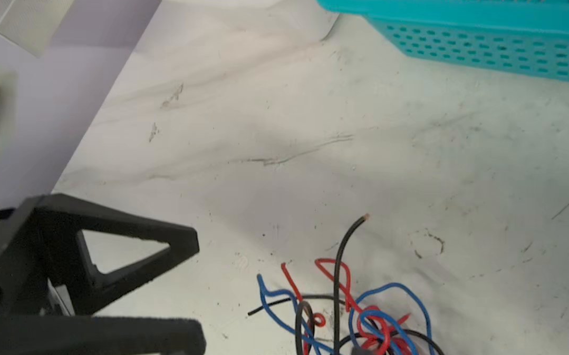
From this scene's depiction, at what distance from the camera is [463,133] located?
0.279 metres

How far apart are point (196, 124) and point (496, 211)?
12.90 inches

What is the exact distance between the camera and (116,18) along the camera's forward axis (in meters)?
0.596

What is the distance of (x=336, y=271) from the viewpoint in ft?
0.905

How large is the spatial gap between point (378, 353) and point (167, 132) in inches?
13.93

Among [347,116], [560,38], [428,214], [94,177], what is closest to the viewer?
[560,38]

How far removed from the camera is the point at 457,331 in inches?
9.41

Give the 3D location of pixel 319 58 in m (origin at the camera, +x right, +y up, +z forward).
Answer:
(0.036, 0.119, 0.376)

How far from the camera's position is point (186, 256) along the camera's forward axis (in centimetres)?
19.8

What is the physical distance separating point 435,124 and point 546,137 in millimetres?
71

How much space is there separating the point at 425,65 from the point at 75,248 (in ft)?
0.968

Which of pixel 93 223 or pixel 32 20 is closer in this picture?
pixel 93 223

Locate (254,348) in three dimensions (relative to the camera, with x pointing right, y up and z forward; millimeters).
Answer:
(-26, -134, 301)

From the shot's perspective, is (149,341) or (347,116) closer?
(149,341)

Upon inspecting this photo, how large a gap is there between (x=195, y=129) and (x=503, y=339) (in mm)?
355

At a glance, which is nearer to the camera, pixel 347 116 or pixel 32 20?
pixel 347 116

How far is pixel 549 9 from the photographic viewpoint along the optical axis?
17.1 centimetres

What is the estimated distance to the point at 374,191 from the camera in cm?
29.8

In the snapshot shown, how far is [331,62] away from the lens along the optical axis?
36.6cm

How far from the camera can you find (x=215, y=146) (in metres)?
0.410

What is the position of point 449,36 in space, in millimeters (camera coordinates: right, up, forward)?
(111, 90, 245)

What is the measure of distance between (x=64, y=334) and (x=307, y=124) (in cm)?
27.5

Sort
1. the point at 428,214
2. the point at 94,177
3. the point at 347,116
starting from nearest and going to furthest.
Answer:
the point at 428,214
the point at 347,116
the point at 94,177
